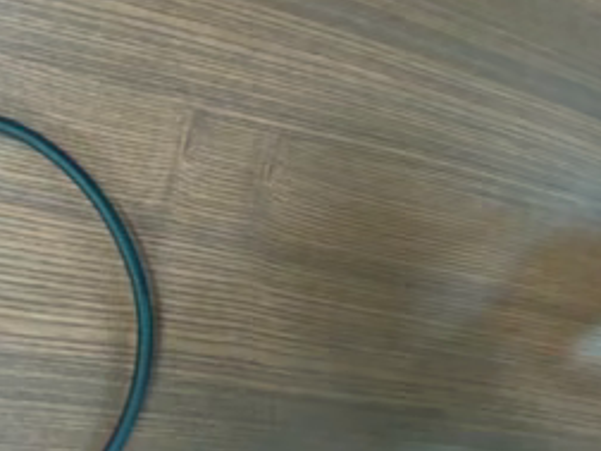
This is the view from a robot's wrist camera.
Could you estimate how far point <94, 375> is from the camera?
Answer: ~11.6 inches
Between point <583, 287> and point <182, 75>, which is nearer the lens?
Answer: Point <182, 75>
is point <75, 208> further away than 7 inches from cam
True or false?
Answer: True
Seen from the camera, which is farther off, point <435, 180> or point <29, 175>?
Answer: Point <435, 180>
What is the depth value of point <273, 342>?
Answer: ~12.6 inches
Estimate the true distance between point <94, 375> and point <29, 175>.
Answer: ~3.1 inches
